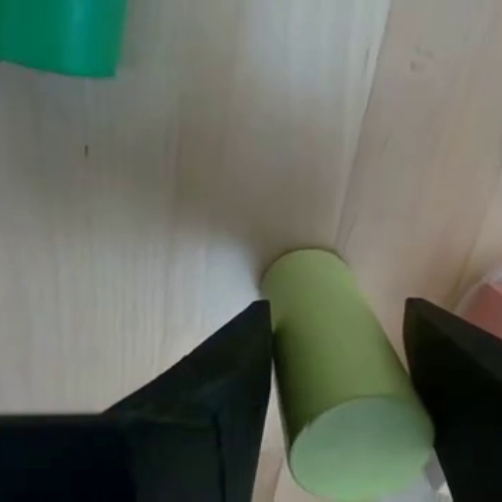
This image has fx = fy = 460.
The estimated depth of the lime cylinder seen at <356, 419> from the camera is 8 centimeters.
